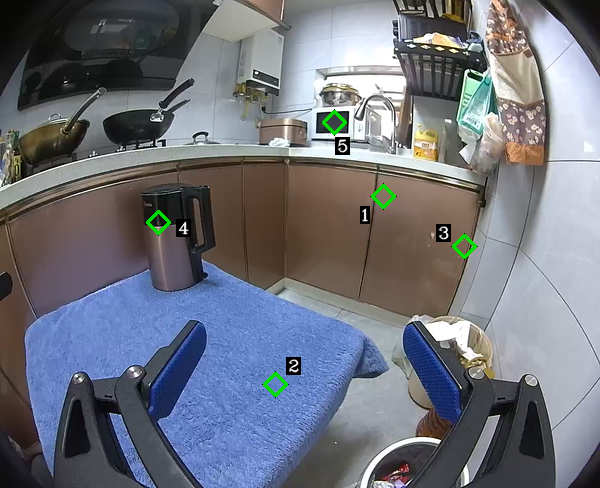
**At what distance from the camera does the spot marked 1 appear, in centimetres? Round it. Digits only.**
91

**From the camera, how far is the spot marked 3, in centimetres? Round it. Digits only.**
79

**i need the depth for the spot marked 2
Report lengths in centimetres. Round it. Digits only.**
30

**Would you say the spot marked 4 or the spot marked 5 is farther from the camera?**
spot marked 5

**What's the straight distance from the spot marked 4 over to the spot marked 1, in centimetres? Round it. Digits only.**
83

